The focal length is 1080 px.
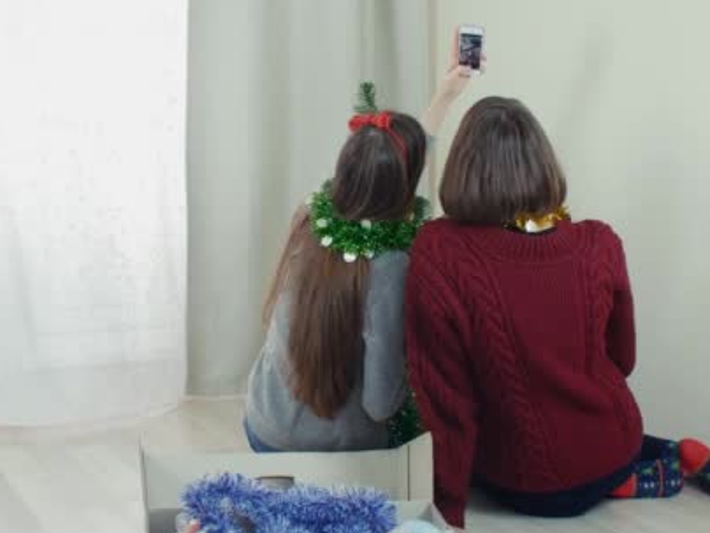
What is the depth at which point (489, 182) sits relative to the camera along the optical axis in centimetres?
192

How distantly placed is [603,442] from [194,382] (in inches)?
55.7

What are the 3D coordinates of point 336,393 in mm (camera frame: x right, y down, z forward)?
(-34, 234, 1990)

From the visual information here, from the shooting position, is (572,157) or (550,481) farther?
(572,157)

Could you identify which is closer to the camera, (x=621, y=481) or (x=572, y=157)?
(x=621, y=481)

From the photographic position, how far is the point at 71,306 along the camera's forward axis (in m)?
2.82

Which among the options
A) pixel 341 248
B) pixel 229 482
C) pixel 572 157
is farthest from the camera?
pixel 572 157

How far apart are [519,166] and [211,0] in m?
1.35

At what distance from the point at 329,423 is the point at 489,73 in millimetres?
1314

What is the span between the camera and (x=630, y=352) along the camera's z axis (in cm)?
210

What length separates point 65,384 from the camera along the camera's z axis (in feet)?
9.22

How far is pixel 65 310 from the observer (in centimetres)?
282

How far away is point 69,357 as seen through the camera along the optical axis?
2821mm

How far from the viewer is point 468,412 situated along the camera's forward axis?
193 centimetres

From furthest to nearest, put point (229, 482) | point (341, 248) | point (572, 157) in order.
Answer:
point (572, 157) → point (341, 248) → point (229, 482)

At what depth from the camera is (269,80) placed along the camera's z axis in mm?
3076

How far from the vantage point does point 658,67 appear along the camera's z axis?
2.42 m

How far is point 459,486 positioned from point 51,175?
1431 mm

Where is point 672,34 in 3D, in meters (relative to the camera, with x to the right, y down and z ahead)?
(0.69, -0.51, 2.38)

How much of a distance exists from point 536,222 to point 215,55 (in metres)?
1.31

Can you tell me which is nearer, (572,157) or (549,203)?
(549,203)

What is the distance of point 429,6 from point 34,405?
1.61 m

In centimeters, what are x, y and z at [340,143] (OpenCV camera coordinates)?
(-4, -36, 311)
